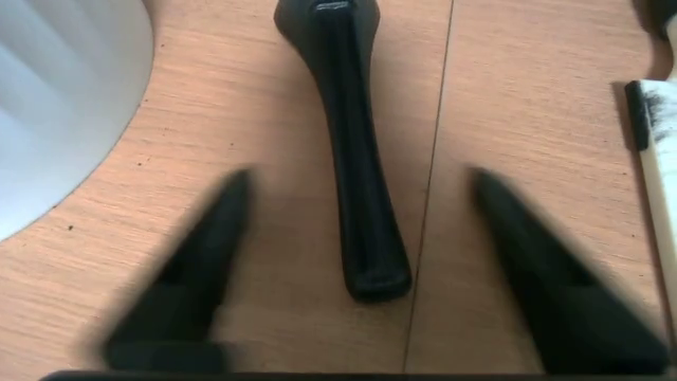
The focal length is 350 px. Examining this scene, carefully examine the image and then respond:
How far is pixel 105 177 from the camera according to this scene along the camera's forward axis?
0.473 feet

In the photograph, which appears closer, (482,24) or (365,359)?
(365,359)

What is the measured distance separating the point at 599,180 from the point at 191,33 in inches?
7.48

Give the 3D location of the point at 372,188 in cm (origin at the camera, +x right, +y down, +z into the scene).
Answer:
(1.2, 0.0, 11.9)

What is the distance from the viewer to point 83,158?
0.138 m

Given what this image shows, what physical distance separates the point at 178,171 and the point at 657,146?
0.186 meters

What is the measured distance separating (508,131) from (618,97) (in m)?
0.051

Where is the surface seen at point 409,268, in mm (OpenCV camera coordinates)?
(25, 26, 116)

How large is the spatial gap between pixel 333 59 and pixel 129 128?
9.6cm

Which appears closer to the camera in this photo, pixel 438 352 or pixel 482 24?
pixel 438 352

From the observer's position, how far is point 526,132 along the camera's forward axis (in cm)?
14.2

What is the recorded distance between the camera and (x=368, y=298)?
0.113m

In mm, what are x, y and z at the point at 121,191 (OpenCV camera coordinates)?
(-88, 0, 142)

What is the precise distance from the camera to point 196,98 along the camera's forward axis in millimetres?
157

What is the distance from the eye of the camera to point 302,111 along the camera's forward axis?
0.495ft

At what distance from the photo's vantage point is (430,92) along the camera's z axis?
0.493 ft

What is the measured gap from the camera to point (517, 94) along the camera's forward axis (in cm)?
14.8

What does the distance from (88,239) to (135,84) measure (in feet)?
0.227

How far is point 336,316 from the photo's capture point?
0.122 meters
